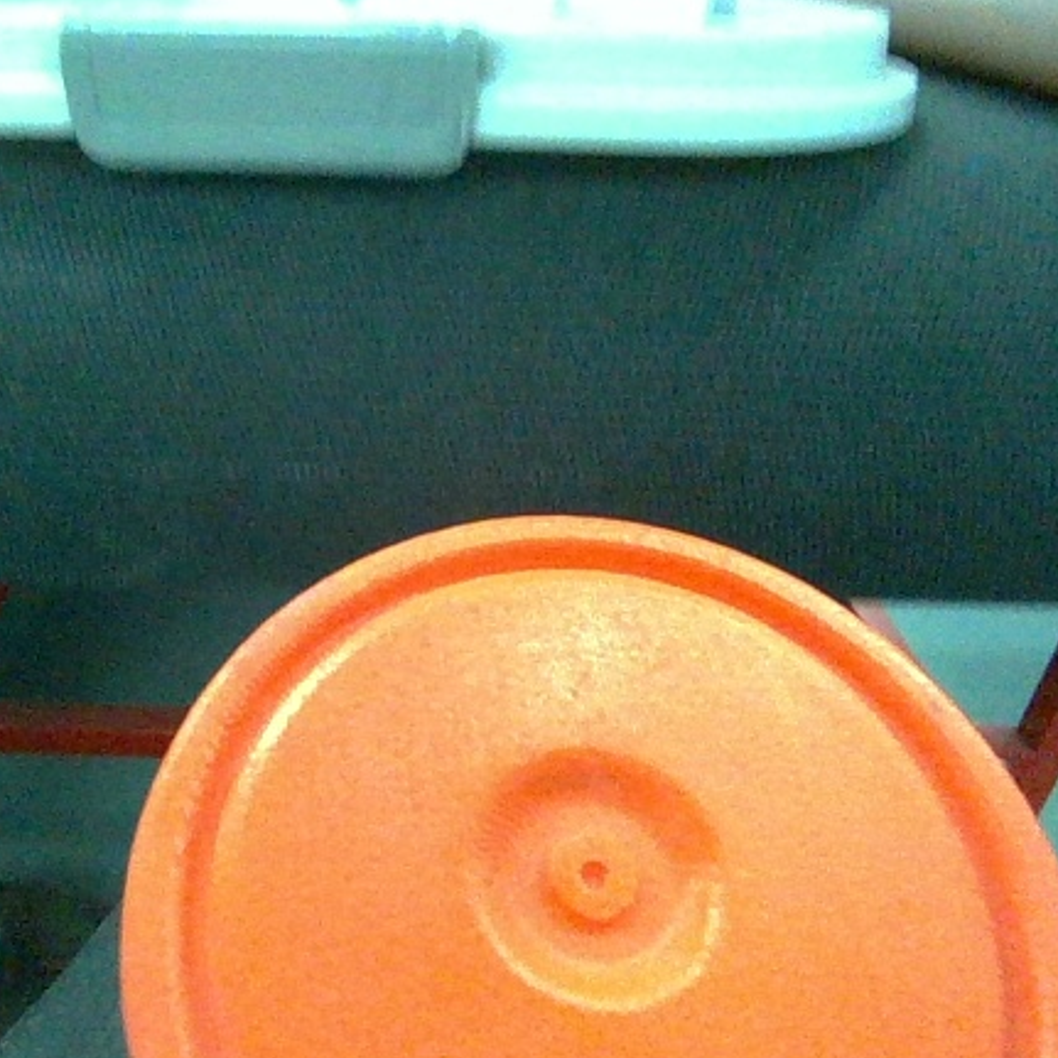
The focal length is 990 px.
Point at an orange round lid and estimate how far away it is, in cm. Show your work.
Pixel: (560, 826)
Edge pixels: (141, 826), (1037, 826)
Size in the image = 1037 - 141 = 896 px
Physical size ≈ 5.8 cm
Distance from the camera = focal length · physical size / size in the image = 990 · 5.8 / 896 = 6.4 cm
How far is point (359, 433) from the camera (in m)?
0.17
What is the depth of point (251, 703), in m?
0.07
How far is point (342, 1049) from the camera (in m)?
0.06
